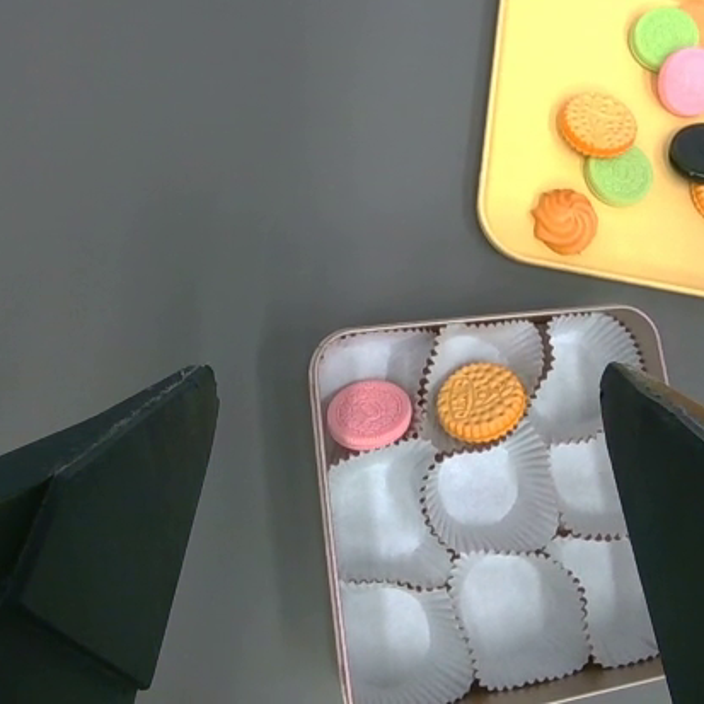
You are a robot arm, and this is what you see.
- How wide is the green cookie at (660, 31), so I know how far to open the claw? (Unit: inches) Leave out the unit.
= 1.3
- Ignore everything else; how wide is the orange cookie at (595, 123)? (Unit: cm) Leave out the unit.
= 5.1
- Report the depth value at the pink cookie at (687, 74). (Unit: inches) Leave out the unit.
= 17.1
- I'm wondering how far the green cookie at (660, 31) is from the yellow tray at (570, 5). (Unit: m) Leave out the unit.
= 0.063
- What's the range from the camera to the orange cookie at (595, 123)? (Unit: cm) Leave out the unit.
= 41.6
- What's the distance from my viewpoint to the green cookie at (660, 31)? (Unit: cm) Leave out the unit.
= 44.5
